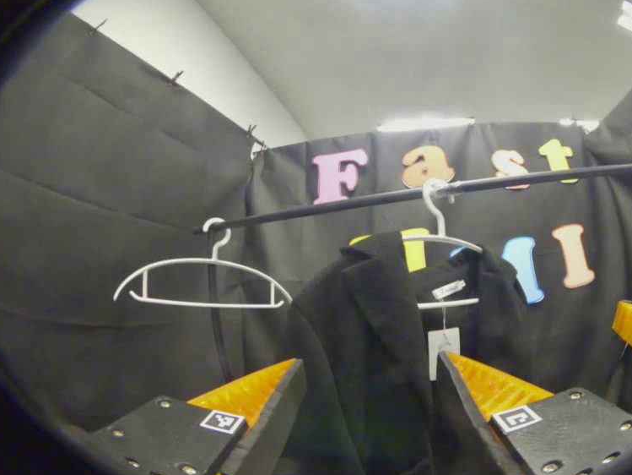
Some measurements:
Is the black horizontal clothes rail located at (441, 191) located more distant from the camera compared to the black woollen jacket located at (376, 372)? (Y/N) Y.
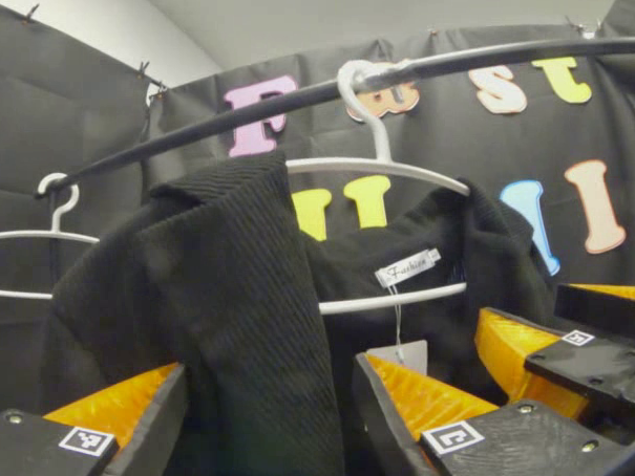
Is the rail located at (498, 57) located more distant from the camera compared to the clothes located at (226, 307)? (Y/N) Y.
